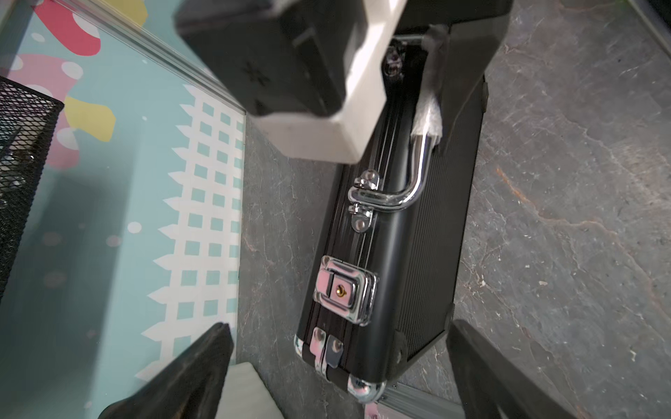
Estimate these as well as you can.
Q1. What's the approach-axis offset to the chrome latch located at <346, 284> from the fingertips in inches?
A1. roughly 1.4 inches

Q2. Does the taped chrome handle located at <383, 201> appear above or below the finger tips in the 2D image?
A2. above

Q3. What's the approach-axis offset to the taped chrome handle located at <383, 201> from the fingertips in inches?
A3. roughly 2.1 inches

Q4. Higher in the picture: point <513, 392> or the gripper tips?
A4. the gripper tips

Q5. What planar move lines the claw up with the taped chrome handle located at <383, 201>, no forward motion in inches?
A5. 0.9 inches to the right and 1.2 inches up

